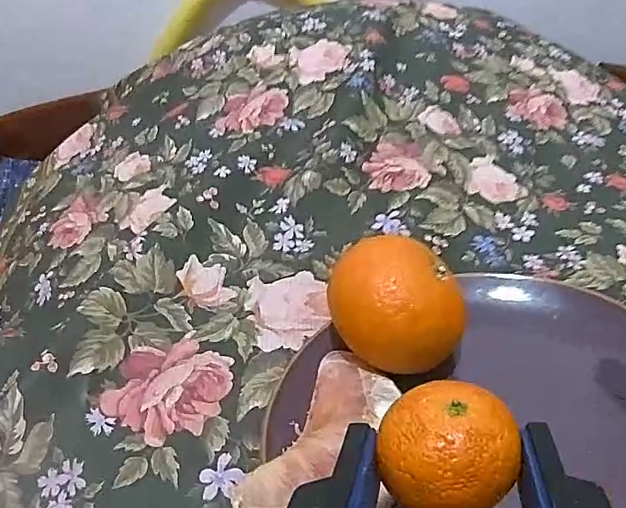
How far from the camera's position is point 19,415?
0.634 ft

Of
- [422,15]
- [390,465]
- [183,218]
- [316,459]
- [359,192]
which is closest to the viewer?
[390,465]

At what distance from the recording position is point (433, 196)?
13.02 inches

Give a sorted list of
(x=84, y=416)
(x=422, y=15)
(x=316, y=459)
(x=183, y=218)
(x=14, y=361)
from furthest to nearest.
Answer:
(x=422, y=15) > (x=183, y=218) > (x=14, y=361) > (x=84, y=416) > (x=316, y=459)

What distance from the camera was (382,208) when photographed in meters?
0.32

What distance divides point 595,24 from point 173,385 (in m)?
1.57

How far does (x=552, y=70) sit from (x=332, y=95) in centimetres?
23.7

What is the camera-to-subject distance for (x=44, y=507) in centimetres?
16.9

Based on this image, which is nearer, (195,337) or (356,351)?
(356,351)

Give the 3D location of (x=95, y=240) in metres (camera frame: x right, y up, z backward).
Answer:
(-0.157, 0.013, -0.350)

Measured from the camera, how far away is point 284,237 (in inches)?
12.09

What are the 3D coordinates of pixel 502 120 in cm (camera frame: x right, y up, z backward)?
(15.1, 11.4, -40.3)

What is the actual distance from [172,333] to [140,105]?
313 millimetres

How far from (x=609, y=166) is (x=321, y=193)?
0.23m

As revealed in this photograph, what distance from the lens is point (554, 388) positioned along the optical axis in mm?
206

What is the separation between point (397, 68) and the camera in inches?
17.14

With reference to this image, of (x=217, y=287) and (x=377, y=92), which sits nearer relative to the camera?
(x=217, y=287)

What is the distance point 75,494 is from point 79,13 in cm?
133.6

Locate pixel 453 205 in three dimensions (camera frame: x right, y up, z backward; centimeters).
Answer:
(9.0, 3.2, -32.8)

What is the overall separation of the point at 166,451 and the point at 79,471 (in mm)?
39

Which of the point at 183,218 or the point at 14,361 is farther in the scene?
the point at 183,218

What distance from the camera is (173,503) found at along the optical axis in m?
0.18

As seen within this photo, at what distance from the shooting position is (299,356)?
0.757 feet
